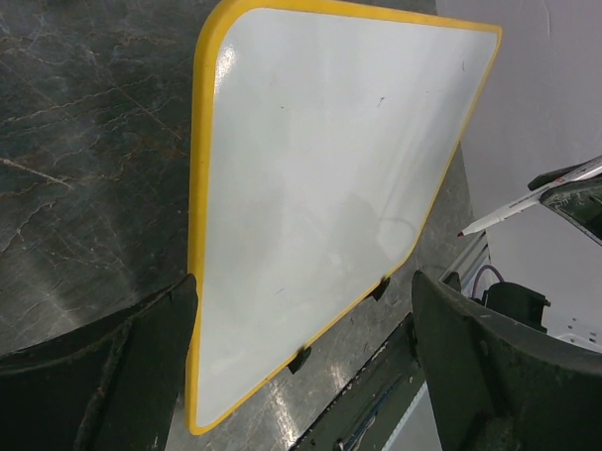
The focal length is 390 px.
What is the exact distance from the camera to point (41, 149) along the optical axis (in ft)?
0.773

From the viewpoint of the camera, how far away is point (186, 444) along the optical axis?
29.4 centimetres

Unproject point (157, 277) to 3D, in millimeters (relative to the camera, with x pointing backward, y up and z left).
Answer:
(-285, -38, 105)

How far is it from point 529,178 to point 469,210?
4.86 inches

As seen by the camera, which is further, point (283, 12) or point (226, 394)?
point (226, 394)

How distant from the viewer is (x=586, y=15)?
0.612 metres

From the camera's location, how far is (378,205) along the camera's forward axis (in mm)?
328

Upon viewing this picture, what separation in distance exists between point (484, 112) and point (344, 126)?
64.2 cm

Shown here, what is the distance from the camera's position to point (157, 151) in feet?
0.953

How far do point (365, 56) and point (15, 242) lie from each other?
0.725 feet

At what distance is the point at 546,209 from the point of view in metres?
0.760

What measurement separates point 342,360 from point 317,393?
5.2 cm

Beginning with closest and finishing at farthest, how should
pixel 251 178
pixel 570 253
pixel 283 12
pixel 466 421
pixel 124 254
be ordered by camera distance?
pixel 466 421
pixel 283 12
pixel 251 178
pixel 124 254
pixel 570 253

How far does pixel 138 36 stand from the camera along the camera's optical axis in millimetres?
285

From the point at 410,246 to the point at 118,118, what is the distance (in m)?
0.353

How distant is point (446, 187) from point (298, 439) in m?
0.501

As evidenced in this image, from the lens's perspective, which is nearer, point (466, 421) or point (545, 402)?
point (545, 402)

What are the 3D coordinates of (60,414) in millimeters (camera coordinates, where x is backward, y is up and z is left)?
(-70, -34, 44)

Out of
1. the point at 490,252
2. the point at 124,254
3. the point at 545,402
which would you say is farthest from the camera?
the point at 490,252

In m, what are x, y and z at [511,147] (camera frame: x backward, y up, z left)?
(-0.741, 0.152, -0.407)

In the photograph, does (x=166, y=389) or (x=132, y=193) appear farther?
(x=132, y=193)

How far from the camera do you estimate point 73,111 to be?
0.250m

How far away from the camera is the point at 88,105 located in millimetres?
257
